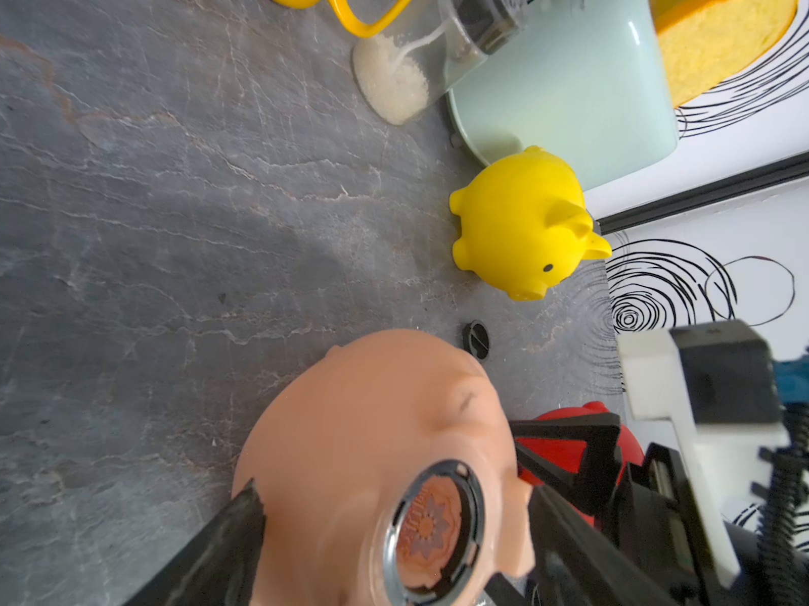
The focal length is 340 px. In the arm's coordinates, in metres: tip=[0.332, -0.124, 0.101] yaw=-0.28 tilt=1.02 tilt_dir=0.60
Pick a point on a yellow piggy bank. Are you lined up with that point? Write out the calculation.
Yellow piggy bank: at (527, 238)
Spot straight below the gripper: (246, 458)
Offset right in the image: about 0.169 m
Offset up in the image: about 0.136 m
Image right, in the arm's axes = (cos(yaw), sin(yaw)) = (cos(-0.28), sin(-0.28)) = (0.961, -0.276)
Image up, in the arm's axes = (-sin(yaw), cos(yaw)) = (0.276, 0.961)
Move = offset right * image right + offset up * image up = 0.169 * (0.961, -0.276) + 0.136 * (0.276, 0.961) = (0.200, 0.084) m
Target = tip + move = (0.332, -0.124) + (0.200, 0.084) = (0.532, -0.040) m
Distance to move = sqrt(0.200^2 + 0.084^2) = 0.217 m
Lined up (within 0.02 m)? 0.217 >= 0.02, so no
